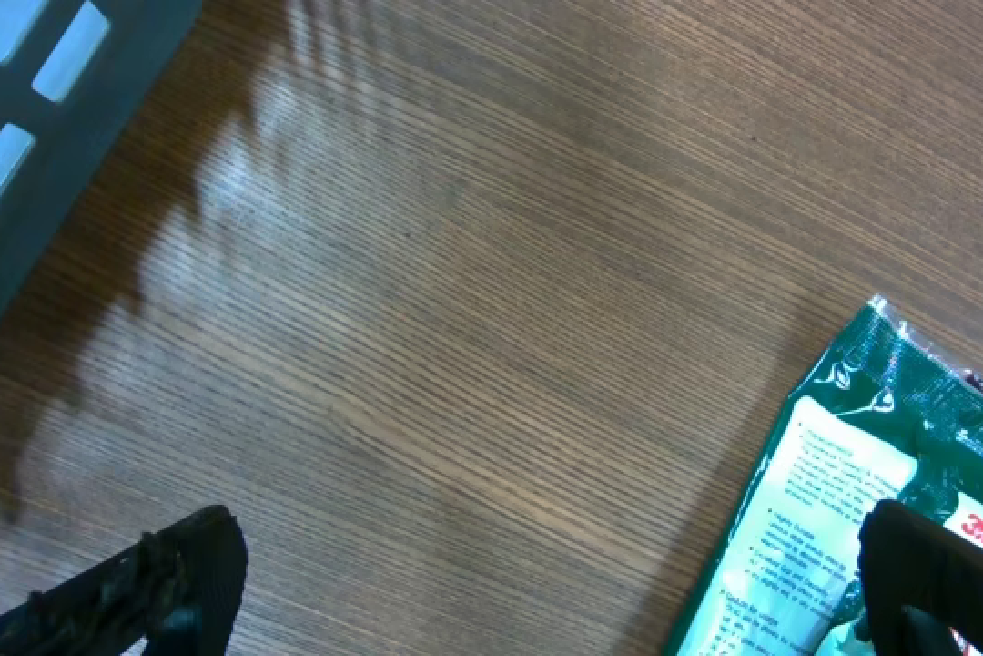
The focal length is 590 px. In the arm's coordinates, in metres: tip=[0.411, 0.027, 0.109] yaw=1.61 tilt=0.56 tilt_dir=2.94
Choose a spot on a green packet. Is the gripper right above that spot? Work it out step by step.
Green packet: pixel (898, 429)
Spot straight below the gripper: (501, 450)
Offset right in the image ≈ 0.153 m
Offset up in the image ≈ 0.008 m
Image right, in the arm's axes = (cos(yaw), sin(yaw)) = (cos(1.61), sin(1.61)) = (-0.039, 0.999)
Image up, in the arm's axes = (-sin(yaw), cos(yaw)) = (-0.999, -0.039)
Move = offset right × image right + offset up × image up = 0.153 × (-0.039, 0.999) + 0.008 × (-0.999, -0.039) = (-0.014, 0.153) m
Target = tip + move = (0.411, 0.027) + (-0.014, 0.153) = (0.397, 0.180) m
Distance to move = √((-0.014)² + 0.153²) = 0.154 m
Lined up (within 0.02 m)? 0.154 ≥ 0.02, so no
